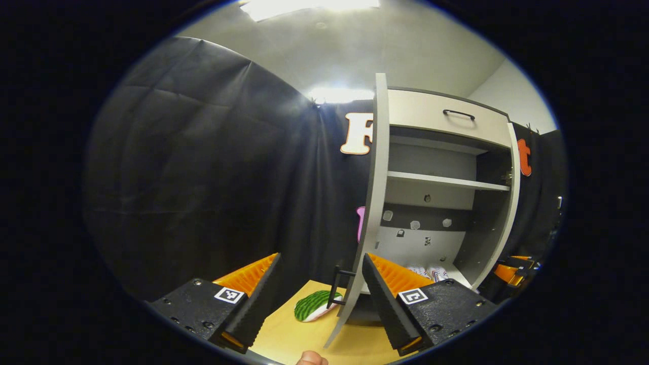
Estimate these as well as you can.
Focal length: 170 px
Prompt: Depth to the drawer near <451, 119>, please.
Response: 0.298 metres.

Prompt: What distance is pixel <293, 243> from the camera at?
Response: 0.747 metres.

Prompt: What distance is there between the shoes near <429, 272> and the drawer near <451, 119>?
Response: 0.597 metres.

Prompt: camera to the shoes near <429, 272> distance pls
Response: 0.438 metres.

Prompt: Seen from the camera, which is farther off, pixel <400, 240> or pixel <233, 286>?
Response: Pixel <400, 240>.

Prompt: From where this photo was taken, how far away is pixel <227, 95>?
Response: 0.360 metres.

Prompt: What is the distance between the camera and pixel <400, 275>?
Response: 0.091 metres.

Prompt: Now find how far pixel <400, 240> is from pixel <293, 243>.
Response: 0.500 metres.

